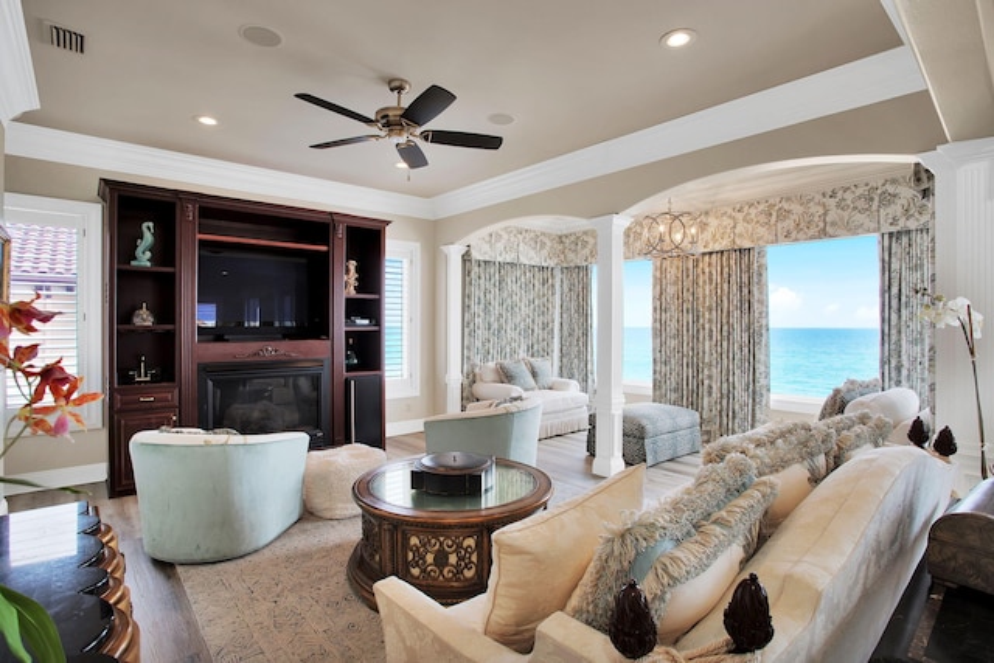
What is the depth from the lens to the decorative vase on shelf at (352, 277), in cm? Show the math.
Opposite edges: (351, 259), (351, 295)
Physical span across the view ≈ 39.2 cm
Span in the image = 295 − 259 = 36 px
Focal length ≈ 530 px
Depth = focal length × physical span ÷ span in the image = 530 × 39.2 ÷ 36 = 577.1 cm
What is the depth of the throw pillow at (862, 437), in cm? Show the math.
Opposite edges: (831, 457), (892, 426)
Physical span across the view ≈ 28.1 cm
Span in the image = √((892 − 831)² + (457 − 426)²) = 68 px
Depth = focal length × physical span ÷ span in the image = 530 × 28.1 ÷ 68 = 219.0 cm
